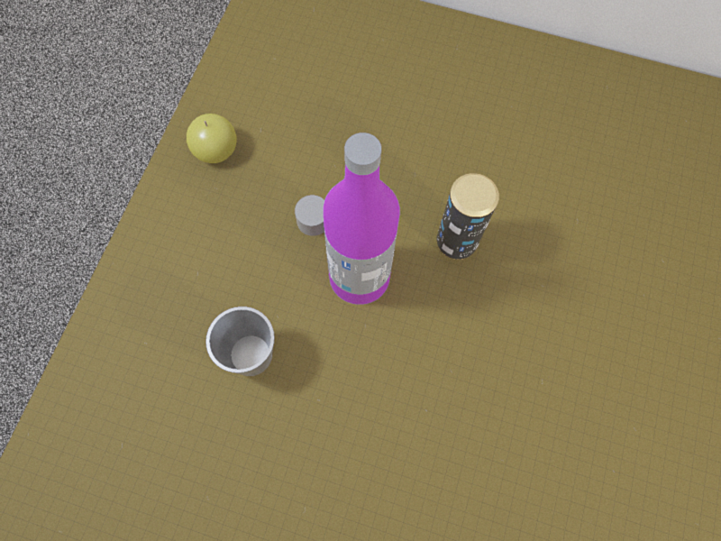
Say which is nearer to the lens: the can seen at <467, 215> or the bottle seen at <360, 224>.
bottle
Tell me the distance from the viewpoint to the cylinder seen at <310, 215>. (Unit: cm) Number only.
79.5
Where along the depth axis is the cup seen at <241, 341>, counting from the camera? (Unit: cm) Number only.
76.5
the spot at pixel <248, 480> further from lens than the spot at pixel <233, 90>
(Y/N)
N
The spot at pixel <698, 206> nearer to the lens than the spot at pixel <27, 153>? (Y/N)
Y
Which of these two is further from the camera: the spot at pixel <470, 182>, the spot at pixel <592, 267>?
spot at pixel <592, 267>
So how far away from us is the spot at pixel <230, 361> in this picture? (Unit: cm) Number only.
74.8
